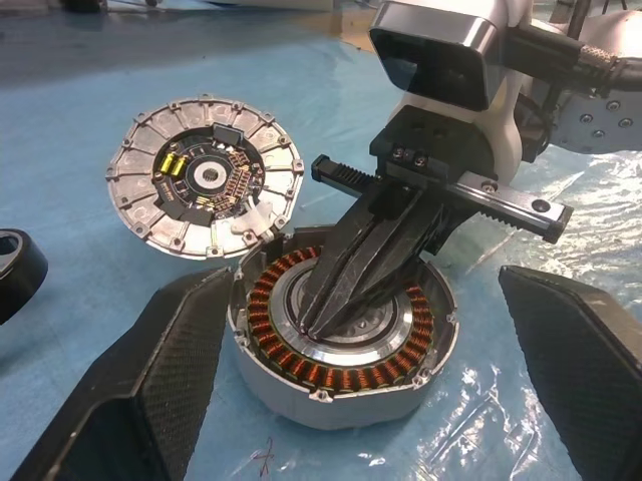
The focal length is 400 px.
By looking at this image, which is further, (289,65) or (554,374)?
(289,65)

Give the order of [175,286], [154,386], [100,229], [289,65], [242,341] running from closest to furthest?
[154,386], [175,286], [242,341], [100,229], [289,65]

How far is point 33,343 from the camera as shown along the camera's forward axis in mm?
175

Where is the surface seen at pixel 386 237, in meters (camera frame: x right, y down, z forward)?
(0.026, -0.002, 0.154)

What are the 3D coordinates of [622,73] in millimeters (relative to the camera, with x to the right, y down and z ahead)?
(85, -48, 110)

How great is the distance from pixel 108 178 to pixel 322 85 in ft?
1.065

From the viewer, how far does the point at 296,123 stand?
366mm

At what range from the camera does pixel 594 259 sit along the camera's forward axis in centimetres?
24.5

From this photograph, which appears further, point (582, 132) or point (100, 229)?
point (100, 229)

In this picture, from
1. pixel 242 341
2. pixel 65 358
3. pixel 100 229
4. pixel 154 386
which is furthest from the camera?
pixel 100 229

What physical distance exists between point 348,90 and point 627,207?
289 millimetres

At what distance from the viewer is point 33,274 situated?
16.5cm

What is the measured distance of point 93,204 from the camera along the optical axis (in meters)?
0.252

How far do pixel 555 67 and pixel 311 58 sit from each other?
46.1 cm

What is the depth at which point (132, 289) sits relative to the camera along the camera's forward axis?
0.201m

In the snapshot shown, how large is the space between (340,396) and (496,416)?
79 mm

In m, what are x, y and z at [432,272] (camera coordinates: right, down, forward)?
(0.049, 0.013, 0.173)

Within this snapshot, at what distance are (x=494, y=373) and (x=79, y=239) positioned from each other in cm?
23.1

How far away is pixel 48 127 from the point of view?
33.2cm

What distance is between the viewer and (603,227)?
0.894 ft

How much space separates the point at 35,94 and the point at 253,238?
0.348 m

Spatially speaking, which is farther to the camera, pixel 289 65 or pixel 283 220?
pixel 289 65

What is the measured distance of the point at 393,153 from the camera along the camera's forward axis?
158 millimetres
